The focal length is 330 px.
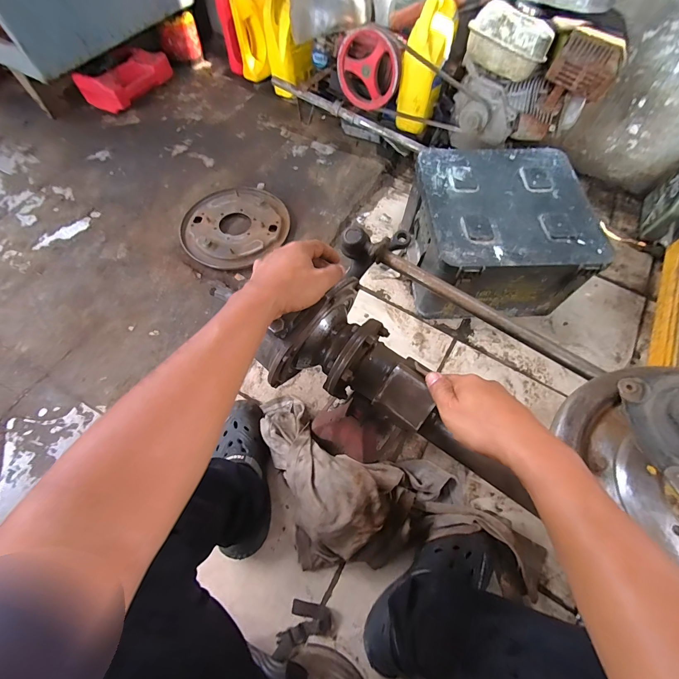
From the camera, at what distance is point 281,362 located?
41.8cm

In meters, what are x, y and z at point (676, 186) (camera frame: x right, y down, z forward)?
(0.899, -0.410, 0.875)

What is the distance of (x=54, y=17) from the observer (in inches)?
30.38

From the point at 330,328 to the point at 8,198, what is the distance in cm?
108.1

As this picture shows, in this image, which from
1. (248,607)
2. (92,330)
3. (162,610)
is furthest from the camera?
(92,330)

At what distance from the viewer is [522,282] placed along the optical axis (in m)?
0.723

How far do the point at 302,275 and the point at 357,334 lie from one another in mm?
118

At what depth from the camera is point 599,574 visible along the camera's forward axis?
21.0 centimetres

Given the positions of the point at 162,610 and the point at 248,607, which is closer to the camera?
the point at 162,610

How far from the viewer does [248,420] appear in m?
0.663

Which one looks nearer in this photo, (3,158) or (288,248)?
(288,248)

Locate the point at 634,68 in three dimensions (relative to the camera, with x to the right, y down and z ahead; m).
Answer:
(0.740, -0.681, 0.822)

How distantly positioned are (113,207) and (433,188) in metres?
0.875

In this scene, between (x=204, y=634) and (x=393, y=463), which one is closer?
(x=204, y=634)

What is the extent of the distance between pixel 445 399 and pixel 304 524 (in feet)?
1.376

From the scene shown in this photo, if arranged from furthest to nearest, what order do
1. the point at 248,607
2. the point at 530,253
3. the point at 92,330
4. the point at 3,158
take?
1. the point at 3,158
2. the point at 92,330
3. the point at 530,253
4. the point at 248,607

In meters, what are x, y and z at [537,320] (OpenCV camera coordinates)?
(0.515, -0.049, 0.853)

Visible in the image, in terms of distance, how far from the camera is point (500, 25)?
728 mm

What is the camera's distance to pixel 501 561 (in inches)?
23.44

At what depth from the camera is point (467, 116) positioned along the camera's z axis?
84.3cm

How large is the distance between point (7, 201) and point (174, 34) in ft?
2.428

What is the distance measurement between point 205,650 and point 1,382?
739 millimetres

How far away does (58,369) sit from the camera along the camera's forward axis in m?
0.731
